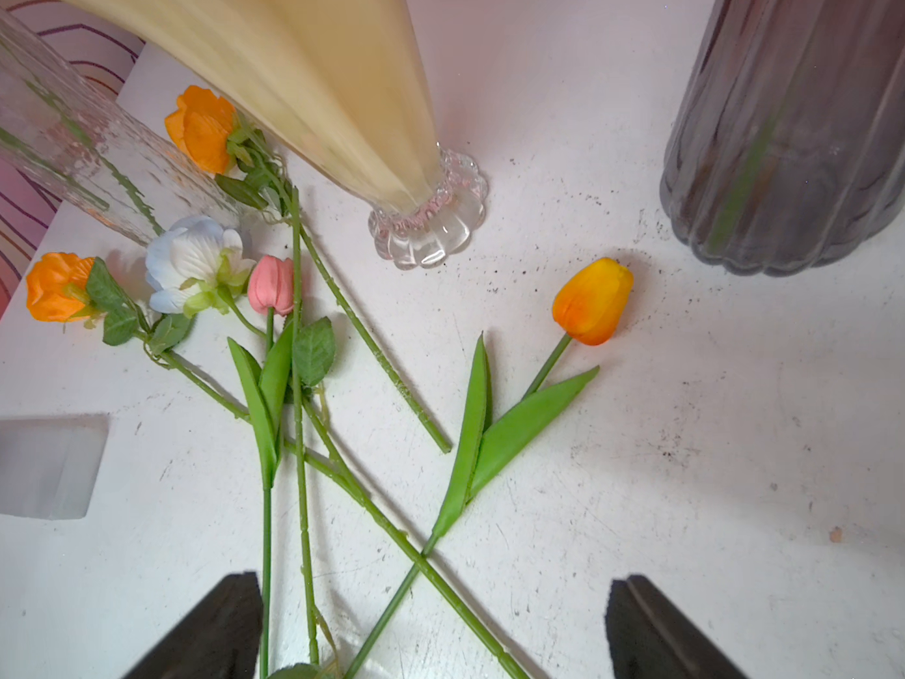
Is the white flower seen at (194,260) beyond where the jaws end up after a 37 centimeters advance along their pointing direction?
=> no
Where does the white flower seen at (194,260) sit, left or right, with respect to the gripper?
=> left
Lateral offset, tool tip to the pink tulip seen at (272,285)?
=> 13.0 centimeters left
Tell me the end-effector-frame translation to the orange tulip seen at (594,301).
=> 7.9 centimeters right, then 0.6 centimeters up, then 15.7 centimeters forward
